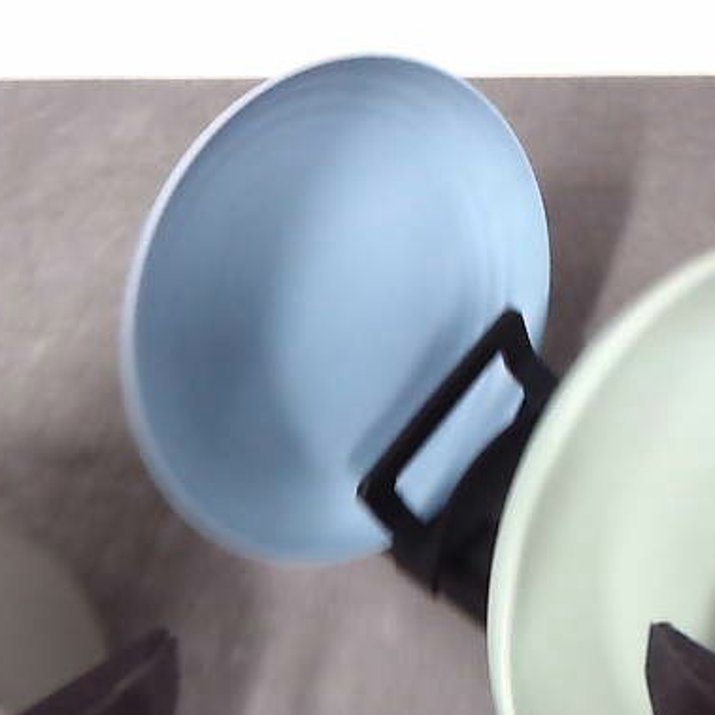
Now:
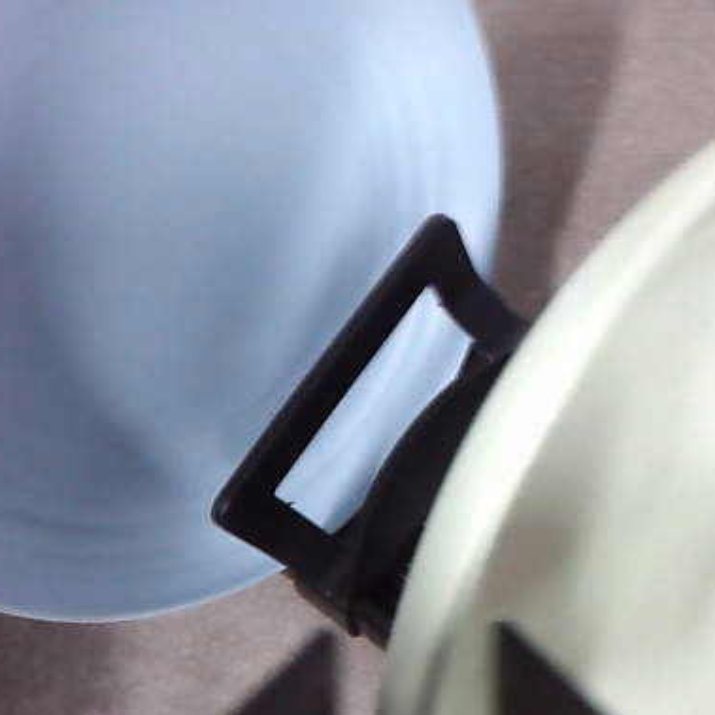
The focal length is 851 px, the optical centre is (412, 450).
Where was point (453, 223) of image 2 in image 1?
[517, 315]
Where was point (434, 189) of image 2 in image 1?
[506, 289]
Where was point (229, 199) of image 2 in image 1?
[375, 290]
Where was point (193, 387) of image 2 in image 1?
[340, 412]
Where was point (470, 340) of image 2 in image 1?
[523, 392]
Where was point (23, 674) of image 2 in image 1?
[188, 620]
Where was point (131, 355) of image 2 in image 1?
[306, 387]
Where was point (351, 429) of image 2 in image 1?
[439, 449]
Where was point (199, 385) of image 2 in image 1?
[343, 411]
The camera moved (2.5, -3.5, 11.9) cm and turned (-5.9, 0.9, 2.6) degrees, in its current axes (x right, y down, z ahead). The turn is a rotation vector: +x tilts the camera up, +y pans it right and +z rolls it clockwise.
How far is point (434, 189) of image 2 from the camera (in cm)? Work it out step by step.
In image 1: (506, 289)
Lens distortion: small
Without the rotation = (506, 289) rotated by (5.9, -0.9, -2.6) degrees = (485, 193)
Disparity in x = 485 − 434 = 51 px
Pixels from centre = 485 − 412 = 73 px
Depth = (focal length × move right − pixels from centre × move ahead) / disparity = (851 × 2.5 − 73 × 11.9) / 51 = (2127.5 − 868.7) / 51 = 1258.8 / 51 = 24.7 cm
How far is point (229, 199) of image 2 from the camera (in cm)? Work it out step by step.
In image 1: (375, 290)
Lens distortion: small
Without the rotation = (375, 290) rotated by (5.9, -0.9, -2.6) degrees = (351, 199)
Disparity in x = 351 − 229 = 122 px
Pixels from centre = 351 − 412 = -61 px
Depth = (focal length × move right − pixels from centre × move ahead) / disparity = (851 × 2.5 − (-61) × 11.9) / 122 = (2127.5 − (-725.9)) / 122 = 2853.4 / 122 = 23.4 cm
